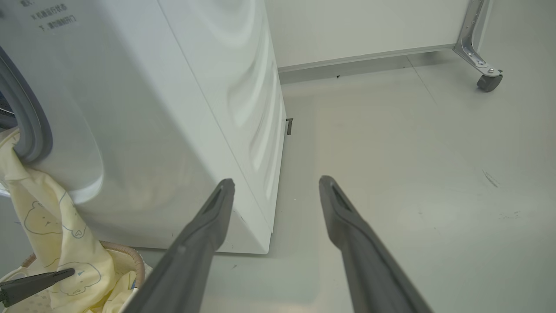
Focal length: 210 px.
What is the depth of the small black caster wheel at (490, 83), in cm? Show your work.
Real span ≈ 5.5 cm
Edge pixels: (477, 84), (499, 83)
Apparent span = √((499 − 477)² + (84 − 83)²) = 22 px
Distance from the camera = focal length × real span ÷ apparent span = 210 × 5.5 ÷ 22 = 52.5 cm
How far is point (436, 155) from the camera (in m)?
0.47
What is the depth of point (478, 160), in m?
0.44
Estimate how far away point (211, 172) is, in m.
0.21
